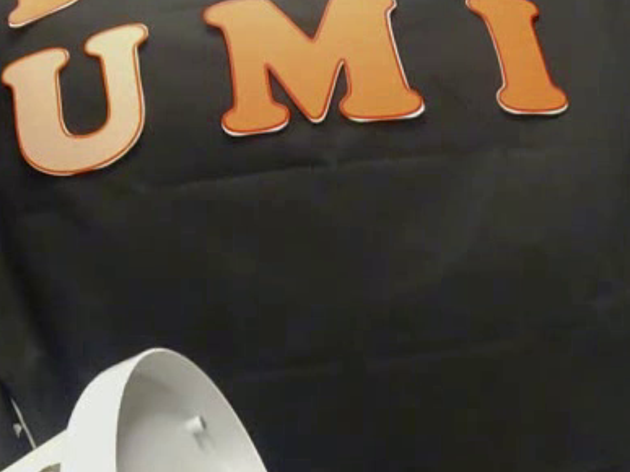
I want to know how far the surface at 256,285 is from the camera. ~37.7 inches
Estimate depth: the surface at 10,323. ~37.9 inches
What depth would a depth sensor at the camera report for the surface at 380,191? ~37.7 inches
